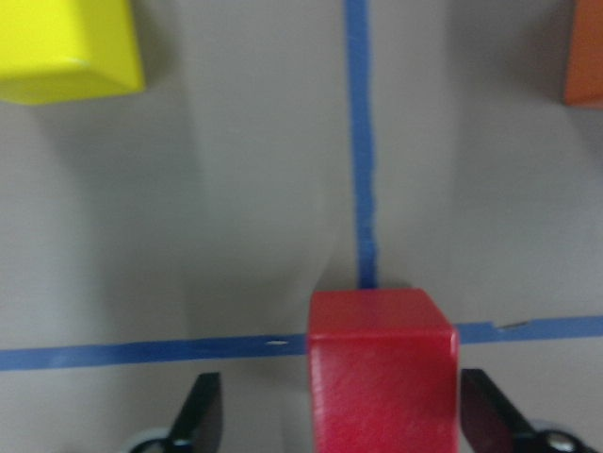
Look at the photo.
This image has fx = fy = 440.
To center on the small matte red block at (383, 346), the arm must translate right.
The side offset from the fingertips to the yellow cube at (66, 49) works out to 0.080 m to the left.
